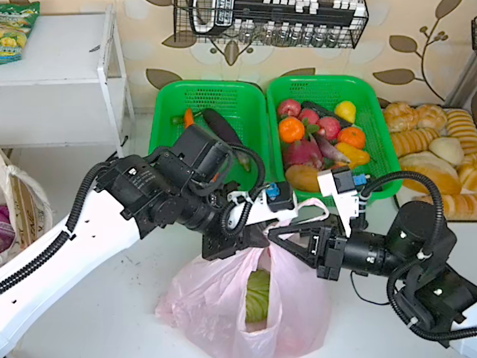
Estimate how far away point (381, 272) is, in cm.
61.7
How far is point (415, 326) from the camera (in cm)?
58.1
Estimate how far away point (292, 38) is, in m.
0.894
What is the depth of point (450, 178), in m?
1.030
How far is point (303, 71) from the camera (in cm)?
117.3
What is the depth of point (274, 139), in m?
1.049
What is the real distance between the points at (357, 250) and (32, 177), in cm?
53.2
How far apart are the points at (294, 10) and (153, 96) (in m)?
0.464
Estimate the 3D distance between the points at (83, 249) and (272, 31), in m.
0.597
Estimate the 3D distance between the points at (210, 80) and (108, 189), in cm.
73.3
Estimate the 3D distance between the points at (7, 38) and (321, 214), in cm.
64.1
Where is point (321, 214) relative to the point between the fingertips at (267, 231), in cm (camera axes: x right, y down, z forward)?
7.4, -2.7, -1.9
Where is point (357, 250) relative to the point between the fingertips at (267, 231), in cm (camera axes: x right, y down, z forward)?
11.4, 1.8, -4.7
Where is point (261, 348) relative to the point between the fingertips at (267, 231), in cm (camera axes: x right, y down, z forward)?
-1.0, 16.1, -1.8
